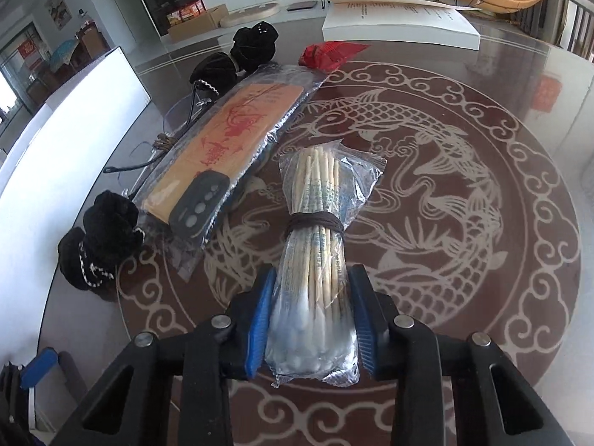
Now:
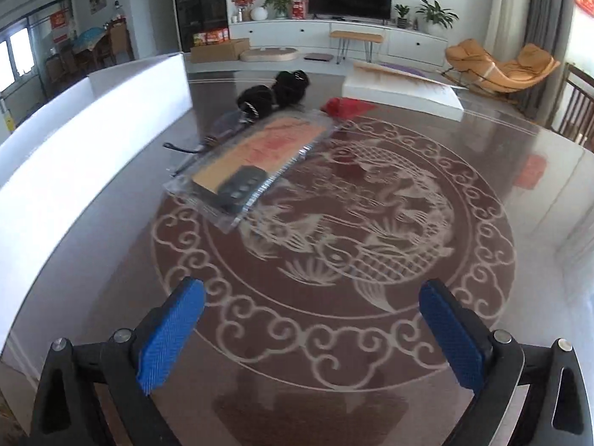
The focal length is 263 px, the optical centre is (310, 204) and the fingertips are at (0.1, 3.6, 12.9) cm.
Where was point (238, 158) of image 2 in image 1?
[193, 162]
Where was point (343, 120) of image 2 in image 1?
[329, 71]
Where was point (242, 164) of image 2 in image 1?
[198, 171]
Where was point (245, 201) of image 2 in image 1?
[203, 228]
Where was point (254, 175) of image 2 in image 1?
[212, 184]
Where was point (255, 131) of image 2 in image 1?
[214, 115]
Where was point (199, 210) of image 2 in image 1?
[157, 247]
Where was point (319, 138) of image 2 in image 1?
[296, 105]
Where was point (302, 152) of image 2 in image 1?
[272, 134]
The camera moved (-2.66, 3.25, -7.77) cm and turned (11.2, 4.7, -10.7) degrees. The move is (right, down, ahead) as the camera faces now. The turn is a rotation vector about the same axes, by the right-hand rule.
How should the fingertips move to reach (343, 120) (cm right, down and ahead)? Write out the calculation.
In image 1: (329, 71)
Lens distortion: significant, but it mostly cancels in the depth
With the camera's turn undone = (329, 71) rotated by (-11.2, -4.7, 10.7) degrees = (325, 134)
Parallax in x = 325 - 343 = -18 px
Pixels from centre = 325 - 310 = 15 px
Depth = (focal length * move right - pixels from centre * move ahead) / parallax = (263 * (-2.66) - 15 * (-7.77)) / (-18) = (-699.58 - (-116.55)) / (-18) = -583.03 / (-18) = 32.4 cm
Right of the camera ≈ 4.3 cm
Down from the camera ≈ -10.8 cm
From the fingertips = (right, down, depth) - fingertips = (4.3, -10.8, 32.4) - (0.1, 3.6, 12.9) = (4.2, -14.4, 19.5) cm
Between the fingers? no
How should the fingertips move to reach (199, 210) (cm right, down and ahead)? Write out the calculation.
In image 1: (157, 247)
Lens distortion: too large to triangulate
Estimated depth ≈ 22.4 cm
Right of the camera ≈ -10.1 cm
Down from the camera ≈ 0.5 cm
From the fingertips = (right, down, depth) - fingertips = (-10.1, 0.5, 22.4) - (0.1, 3.6, 12.9) = (-10.2, -3.1, 9.5) cm
Between the fingers? no
